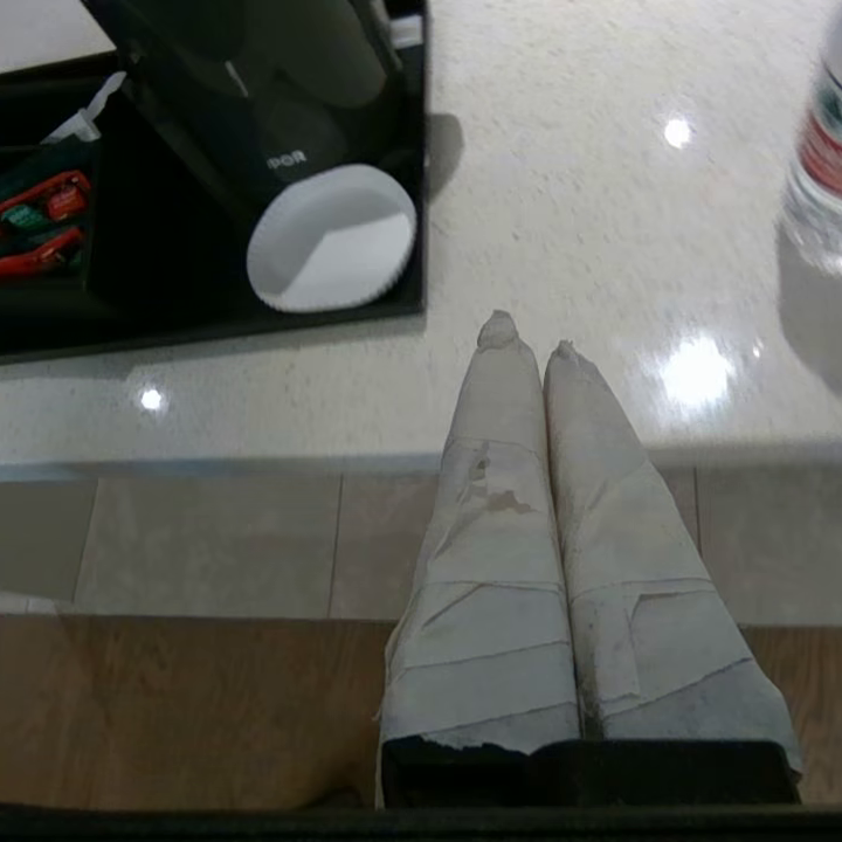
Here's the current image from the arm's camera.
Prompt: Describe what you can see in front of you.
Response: A pale, glossy speckled countertop has a black tray at the upper left, holding a dark container, a round white object and some small red and green packets. Part of a clear bottle is visible at the right edge. Two gripper fingers wrapped in whitish material reach in from the bottom, above a floor with tile and wood-look areas.

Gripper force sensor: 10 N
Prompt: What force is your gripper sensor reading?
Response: My gripper force sensor reads 10 N.

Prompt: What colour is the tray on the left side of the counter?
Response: The tray is black.

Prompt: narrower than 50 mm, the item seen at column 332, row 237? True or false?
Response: false

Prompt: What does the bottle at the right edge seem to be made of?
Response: Clear plastic

